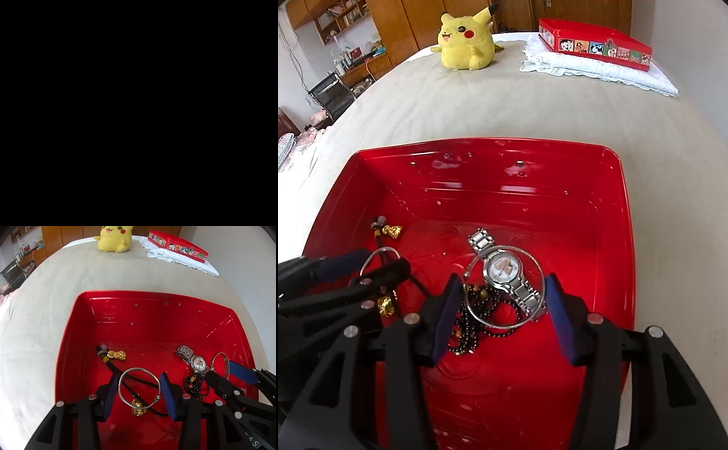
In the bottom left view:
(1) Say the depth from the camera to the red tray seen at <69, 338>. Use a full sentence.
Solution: Seen from the camera, the red tray seen at <69, 338> lies at a depth of 9.8cm.
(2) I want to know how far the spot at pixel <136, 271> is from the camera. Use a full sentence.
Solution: The spot at pixel <136, 271> has a depth from the camera of 27.0cm.
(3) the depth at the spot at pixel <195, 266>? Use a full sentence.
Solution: Seen from the camera, the spot at pixel <195, 266> lies at a depth of 36.1cm.
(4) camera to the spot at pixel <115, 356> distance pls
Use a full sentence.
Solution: As far as I can tell, the spot at pixel <115, 356> is 15.0cm from the camera.
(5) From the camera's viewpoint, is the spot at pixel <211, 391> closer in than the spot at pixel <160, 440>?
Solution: no
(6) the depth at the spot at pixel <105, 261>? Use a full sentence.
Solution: Looking through the camera, the spot at pixel <105, 261> is about 29.0cm away.
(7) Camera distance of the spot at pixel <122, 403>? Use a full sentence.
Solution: In this image, the depth of the spot at pixel <122, 403> is roughly 12.5cm.
